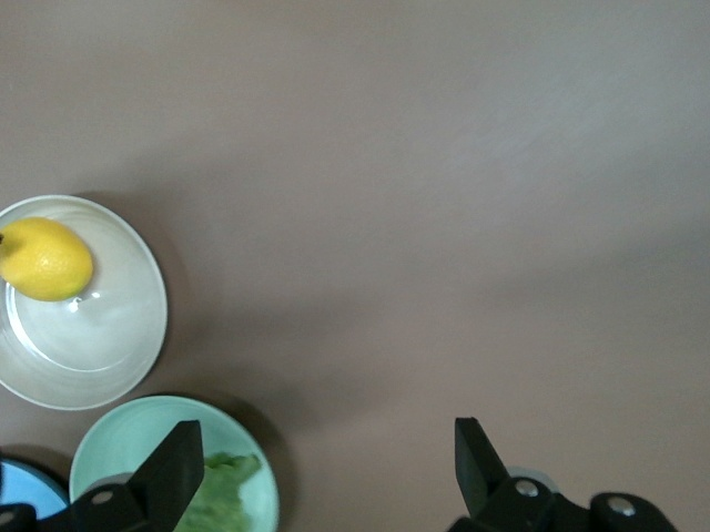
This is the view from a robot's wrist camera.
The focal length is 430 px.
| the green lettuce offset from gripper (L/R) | 11.8 centimeters to the left. |
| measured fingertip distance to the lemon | 30.5 centimeters. |
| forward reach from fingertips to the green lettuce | 20.8 centimeters. |
